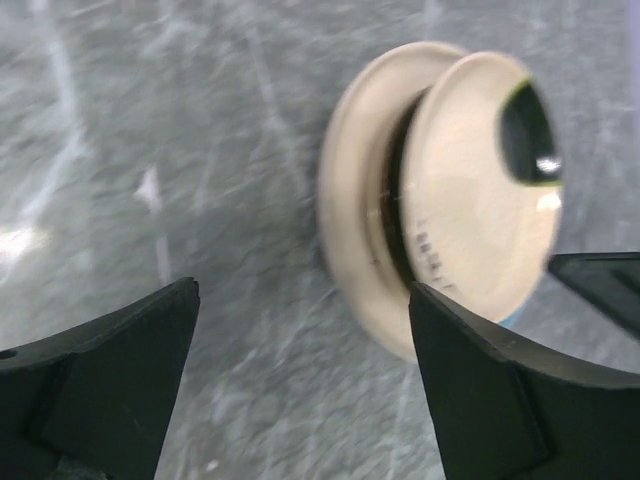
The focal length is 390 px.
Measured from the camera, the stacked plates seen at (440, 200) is 21.7 cm away.
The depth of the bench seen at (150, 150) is 21.1 cm.
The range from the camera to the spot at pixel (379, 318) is 22.5 cm.
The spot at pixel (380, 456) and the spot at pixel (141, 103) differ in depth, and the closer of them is the spot at pixel (141, 103).
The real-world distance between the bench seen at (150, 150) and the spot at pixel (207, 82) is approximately 5.3 cm.
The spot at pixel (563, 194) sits 41.8 cm from the camera.
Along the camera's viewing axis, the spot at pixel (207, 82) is 22.7 cm out.
